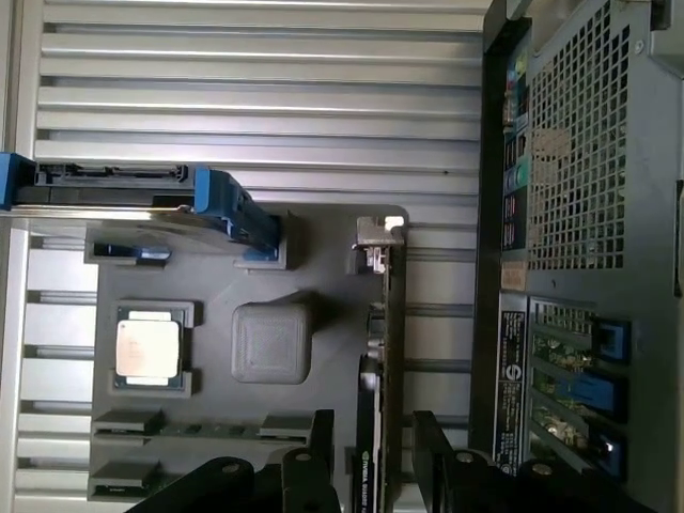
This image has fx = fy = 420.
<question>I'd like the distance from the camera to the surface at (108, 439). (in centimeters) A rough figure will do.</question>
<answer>27 cm</answer>
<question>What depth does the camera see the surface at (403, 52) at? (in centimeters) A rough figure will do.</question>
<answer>31 cm</answer>
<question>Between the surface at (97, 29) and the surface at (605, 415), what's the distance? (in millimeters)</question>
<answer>397 mm</answer>
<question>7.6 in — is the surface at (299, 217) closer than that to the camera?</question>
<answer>No</answer>
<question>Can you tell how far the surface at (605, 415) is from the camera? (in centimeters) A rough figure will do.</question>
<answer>16 cm</answer>
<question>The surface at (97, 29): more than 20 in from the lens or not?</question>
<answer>No</answer>
